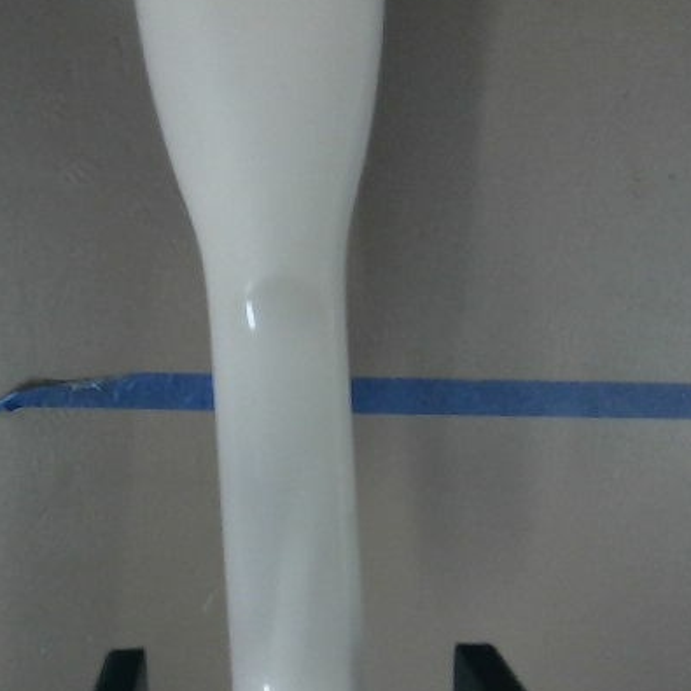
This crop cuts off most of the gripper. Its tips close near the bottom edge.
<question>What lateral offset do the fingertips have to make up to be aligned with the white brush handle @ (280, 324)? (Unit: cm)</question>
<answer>0.5 centimeters left</answer>
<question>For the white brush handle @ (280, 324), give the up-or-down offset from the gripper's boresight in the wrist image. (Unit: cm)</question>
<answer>7.2 centimeters up</answer>
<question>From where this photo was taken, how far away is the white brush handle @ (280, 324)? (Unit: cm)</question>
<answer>13.4 centimeters</answer>
